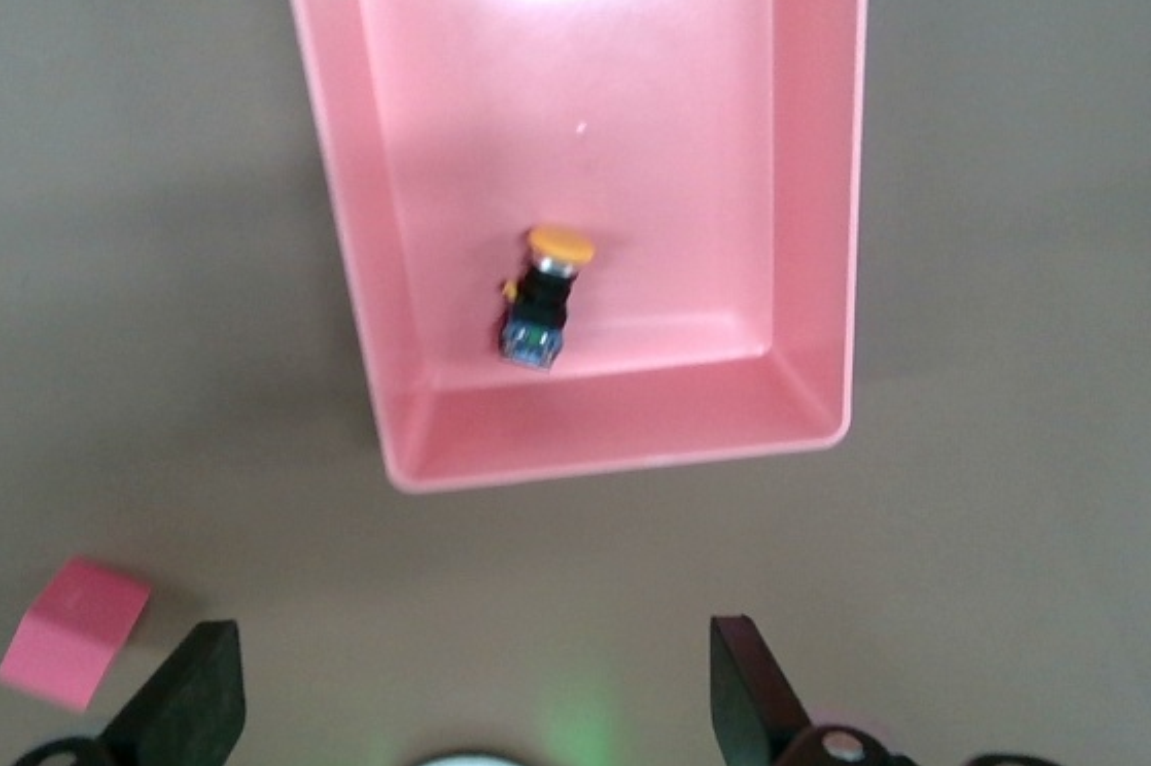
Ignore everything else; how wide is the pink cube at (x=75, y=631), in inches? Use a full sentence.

Edge to edge, the pink cube at (x=75, y=631) spans 2.4 in.

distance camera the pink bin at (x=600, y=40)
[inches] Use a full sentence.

The camera is separated from the pink bin at (x=600, y=40) by 17.0 in.

